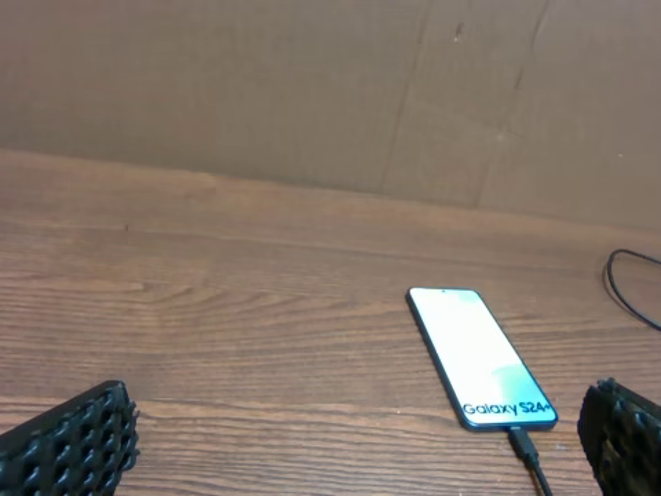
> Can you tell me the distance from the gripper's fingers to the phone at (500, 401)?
26.5 centimetres
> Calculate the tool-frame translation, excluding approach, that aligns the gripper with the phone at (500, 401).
right by 11.0 centimetres; down by 16.9 centimetres
